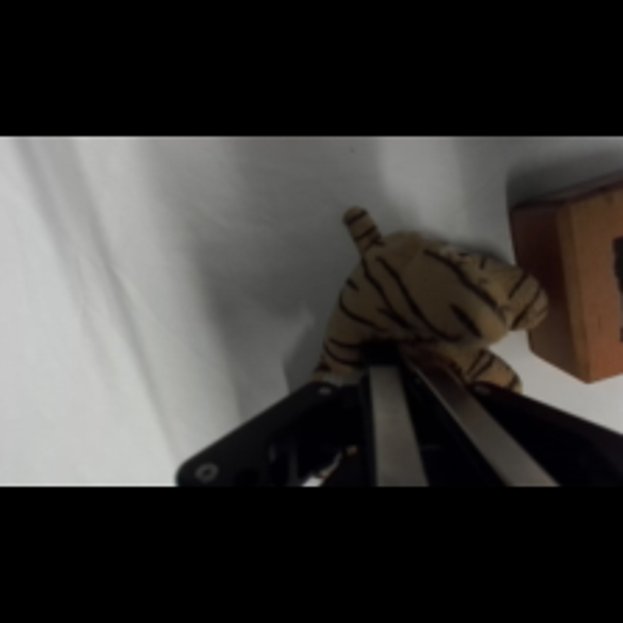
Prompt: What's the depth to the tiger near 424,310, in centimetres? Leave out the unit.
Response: 14.3

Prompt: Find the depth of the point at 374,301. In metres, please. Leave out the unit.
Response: 0.152

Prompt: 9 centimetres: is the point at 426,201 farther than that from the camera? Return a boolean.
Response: true

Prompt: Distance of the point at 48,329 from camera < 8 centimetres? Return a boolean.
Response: false

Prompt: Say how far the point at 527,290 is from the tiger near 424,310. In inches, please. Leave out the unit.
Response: 2.3

